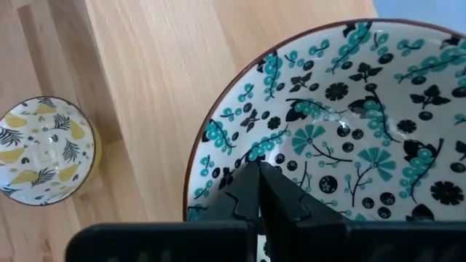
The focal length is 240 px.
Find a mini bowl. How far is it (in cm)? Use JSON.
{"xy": [51, 146], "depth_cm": 30.2}
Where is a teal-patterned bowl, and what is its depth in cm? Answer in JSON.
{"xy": [342, 108], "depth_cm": 12.8}
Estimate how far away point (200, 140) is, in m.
0.089
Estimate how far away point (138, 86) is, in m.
0.169
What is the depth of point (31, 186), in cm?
27.5
